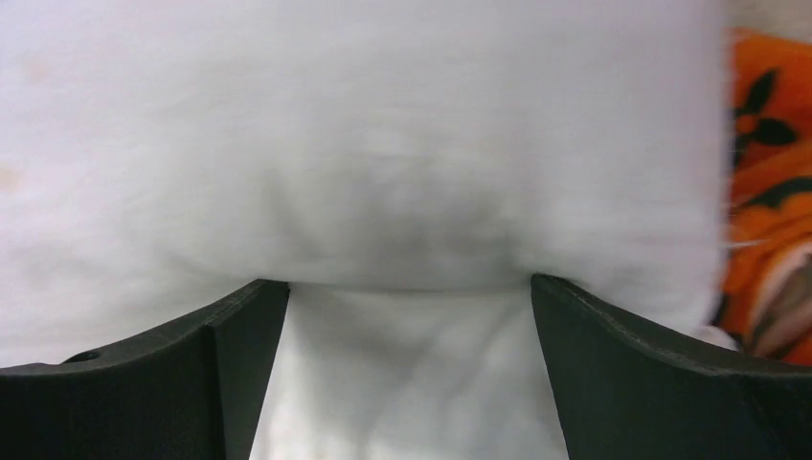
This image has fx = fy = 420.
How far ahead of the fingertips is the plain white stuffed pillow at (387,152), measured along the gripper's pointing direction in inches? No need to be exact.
1 inch.
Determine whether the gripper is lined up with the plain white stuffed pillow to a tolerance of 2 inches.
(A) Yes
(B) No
A
